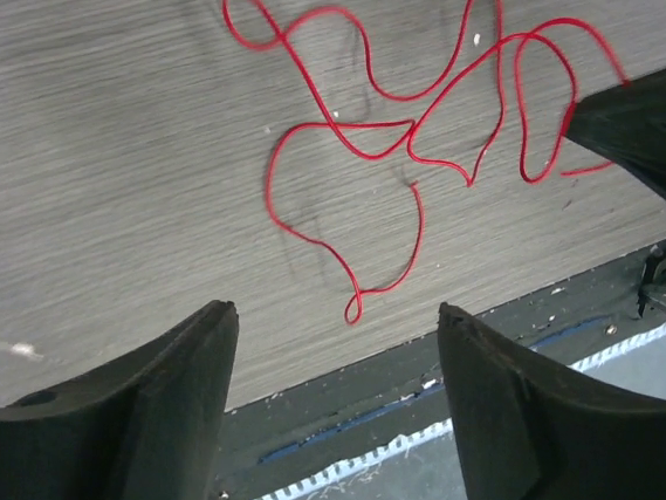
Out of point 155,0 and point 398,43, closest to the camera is point 155,0.
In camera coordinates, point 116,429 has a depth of 7.0 cm.
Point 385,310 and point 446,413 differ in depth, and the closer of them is point 385,310.
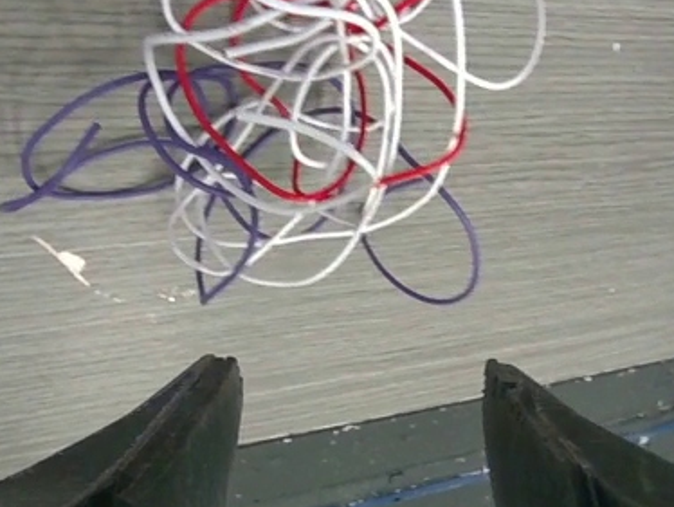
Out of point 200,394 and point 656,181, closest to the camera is point 200,394.
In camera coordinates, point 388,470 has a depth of 34.4 cm.
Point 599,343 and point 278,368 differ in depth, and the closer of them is point 278,368.
